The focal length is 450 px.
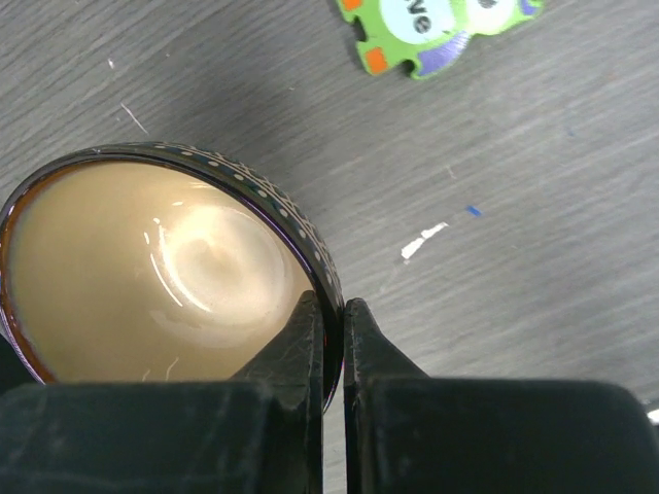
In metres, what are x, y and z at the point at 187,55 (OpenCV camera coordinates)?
(-0.062, -0.084, 0.197)

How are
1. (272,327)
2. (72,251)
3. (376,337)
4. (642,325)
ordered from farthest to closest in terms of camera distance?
(642,325) > (272,327) > (72,251) > (376,337)

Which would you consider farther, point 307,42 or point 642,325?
point 642,325

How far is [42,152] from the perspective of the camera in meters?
0.220

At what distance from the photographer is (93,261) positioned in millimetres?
158

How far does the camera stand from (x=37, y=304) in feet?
0.494

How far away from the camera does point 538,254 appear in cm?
22.0

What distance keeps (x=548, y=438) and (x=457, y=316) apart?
0.703 feet

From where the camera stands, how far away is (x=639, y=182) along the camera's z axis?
0.662 ft

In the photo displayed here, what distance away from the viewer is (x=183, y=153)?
0.392 ft

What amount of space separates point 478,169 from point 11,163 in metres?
0.227

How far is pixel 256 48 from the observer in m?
0.194

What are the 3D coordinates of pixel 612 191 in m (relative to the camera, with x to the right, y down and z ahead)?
(0.134, -0.026, 0.205)

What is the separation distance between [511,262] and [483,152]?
5.9 centimetres

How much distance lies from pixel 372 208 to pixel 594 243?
11.2cm

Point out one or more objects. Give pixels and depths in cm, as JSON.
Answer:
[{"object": "brown bowl", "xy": [192, 258], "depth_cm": 17.1}]

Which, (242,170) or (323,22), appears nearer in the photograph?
(242,170)

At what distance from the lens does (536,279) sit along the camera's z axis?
22.5 cm
